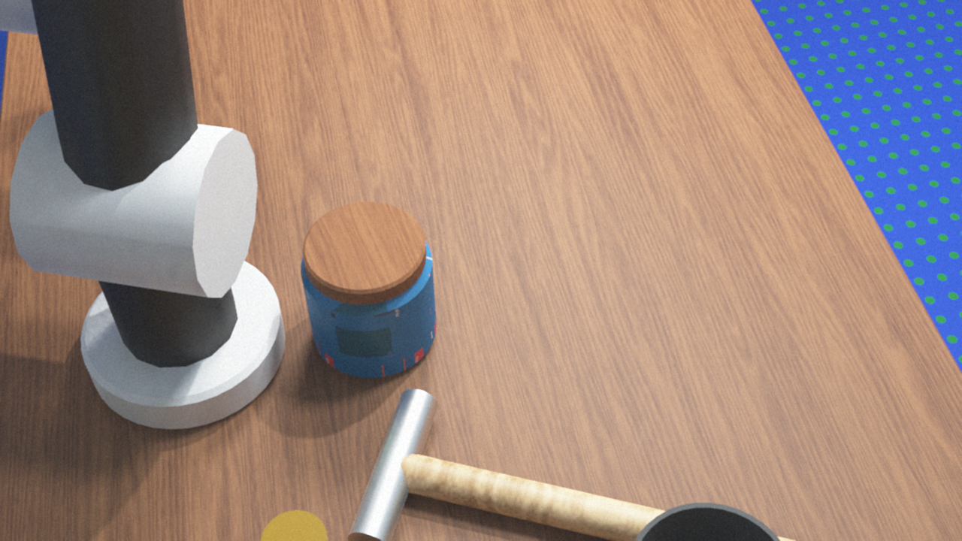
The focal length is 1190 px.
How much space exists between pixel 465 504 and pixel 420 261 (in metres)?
0.159

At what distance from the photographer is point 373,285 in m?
0.767

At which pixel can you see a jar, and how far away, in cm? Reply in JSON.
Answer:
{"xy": [369, 289], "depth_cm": 76.5}

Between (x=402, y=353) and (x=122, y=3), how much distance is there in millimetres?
308

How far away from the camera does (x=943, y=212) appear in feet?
5.997

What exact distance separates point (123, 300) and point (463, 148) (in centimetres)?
33.7

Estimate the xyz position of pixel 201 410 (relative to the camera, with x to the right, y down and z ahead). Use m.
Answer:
(-0.187, 0.094, 0.797)

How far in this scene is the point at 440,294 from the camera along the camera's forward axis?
885 millimetres

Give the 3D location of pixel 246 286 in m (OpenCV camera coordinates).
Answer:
(-0.167, 0.012, 0.847)

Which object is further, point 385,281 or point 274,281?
point 274,281

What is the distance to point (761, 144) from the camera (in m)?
0.984

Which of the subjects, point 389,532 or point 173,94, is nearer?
point 173,94

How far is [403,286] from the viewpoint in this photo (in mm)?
775

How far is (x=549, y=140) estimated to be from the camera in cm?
99.1

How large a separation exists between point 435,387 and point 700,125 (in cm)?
34.1

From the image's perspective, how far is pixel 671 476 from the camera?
783mm

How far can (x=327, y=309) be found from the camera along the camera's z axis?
2.567 ft
